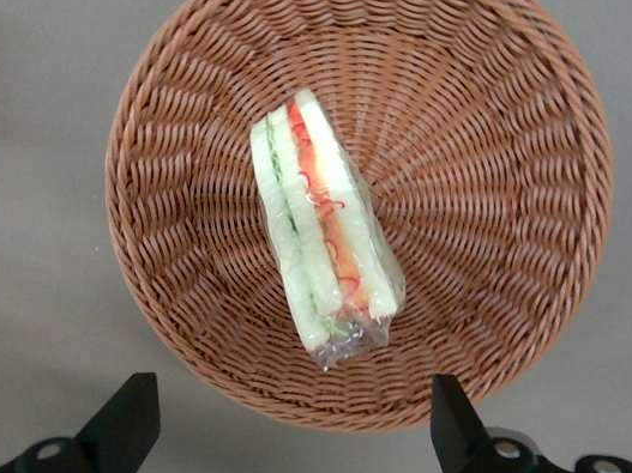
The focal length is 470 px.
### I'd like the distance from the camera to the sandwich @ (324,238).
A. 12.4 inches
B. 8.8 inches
B. 8.8 inches

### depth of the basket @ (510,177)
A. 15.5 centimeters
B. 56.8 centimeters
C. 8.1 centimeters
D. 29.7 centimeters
D. 29.7 centimeters

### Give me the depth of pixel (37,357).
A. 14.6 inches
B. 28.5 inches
A. 14.6 inches

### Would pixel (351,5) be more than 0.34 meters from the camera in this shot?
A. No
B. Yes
A. No

